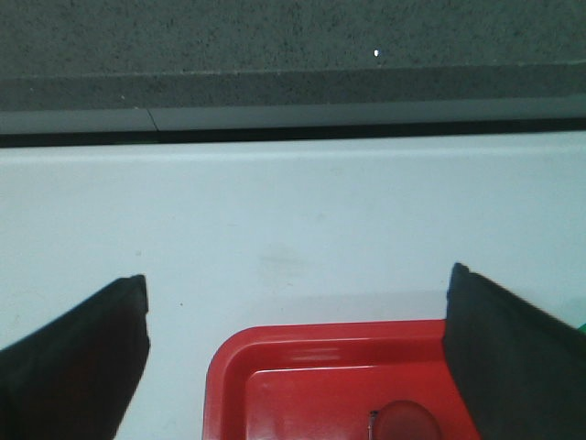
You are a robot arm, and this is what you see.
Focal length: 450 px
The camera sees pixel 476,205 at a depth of 40.7 cm.
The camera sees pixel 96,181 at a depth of 43.5 cm.
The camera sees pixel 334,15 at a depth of 39.6 cm.
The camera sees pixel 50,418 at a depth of 7.0 cm.
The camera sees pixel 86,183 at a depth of 43.4 cm.
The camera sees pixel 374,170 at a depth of 43.1 cm.
